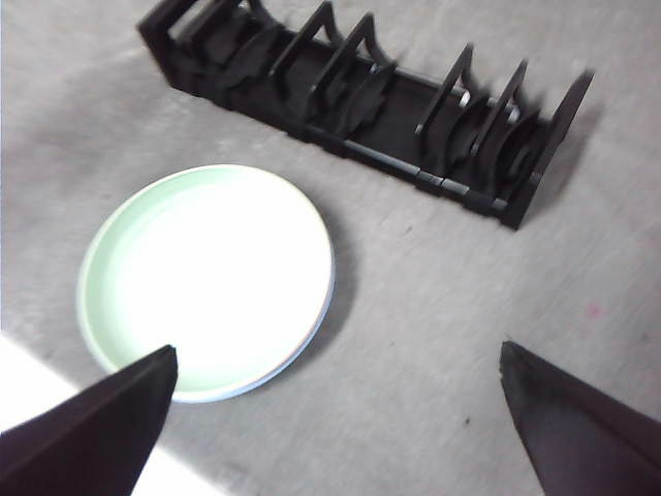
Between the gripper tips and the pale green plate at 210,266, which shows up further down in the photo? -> the gripper tips
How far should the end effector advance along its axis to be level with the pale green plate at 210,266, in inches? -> 10.6 in
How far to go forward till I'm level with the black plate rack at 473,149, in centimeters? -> 25.5 cm
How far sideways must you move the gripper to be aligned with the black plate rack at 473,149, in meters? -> right: 0.103 m
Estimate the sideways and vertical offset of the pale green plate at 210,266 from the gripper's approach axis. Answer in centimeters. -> left: 11.3 cm, down: 9.1 cm
